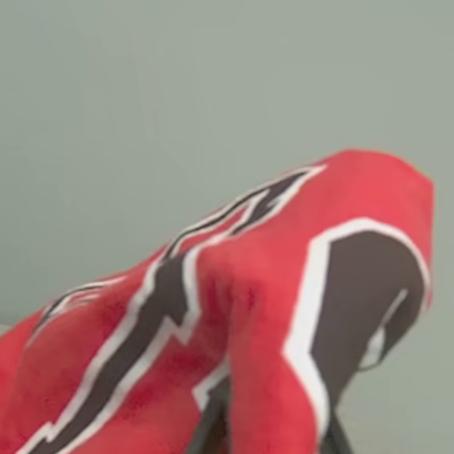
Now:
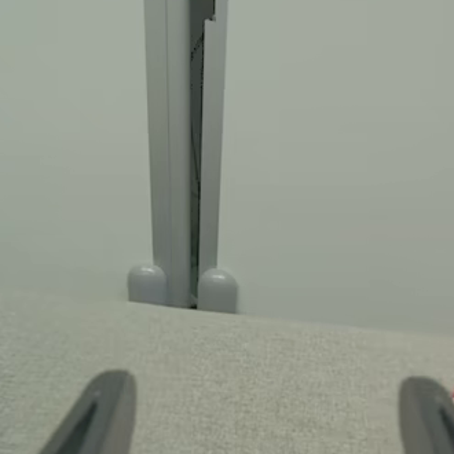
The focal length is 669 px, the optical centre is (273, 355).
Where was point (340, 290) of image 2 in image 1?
[0, 229]
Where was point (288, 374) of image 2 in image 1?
out of view
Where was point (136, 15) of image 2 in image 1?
out of view
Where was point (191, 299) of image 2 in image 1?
out of view
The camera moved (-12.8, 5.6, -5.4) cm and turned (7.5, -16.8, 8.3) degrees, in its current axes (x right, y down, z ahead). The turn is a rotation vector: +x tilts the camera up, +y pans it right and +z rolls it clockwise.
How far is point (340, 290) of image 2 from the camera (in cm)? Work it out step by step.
In image 1: (0, 229)
Lens distortion: small
Corrected for the turn = (0, 229) rotated by (-7.5, 16.8, -8.3) degrees = (204, 348)
Shift in x = 204 - 340 = -136 px
Pixels from centre = 204 - 273 = -69 px
Depth = (focal length * move right - pixels from centre * move ahead) / shift = (669 * (-12.8) - (-69) * (-5.4)) / (-136) = (-8563.2 - 372.6) / (-136) = -8935.8 / (-136) = 65.7 cm
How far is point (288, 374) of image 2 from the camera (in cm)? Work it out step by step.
In image 1: out of view, so can't triangulate
Depth by eye: about 31.6 cm
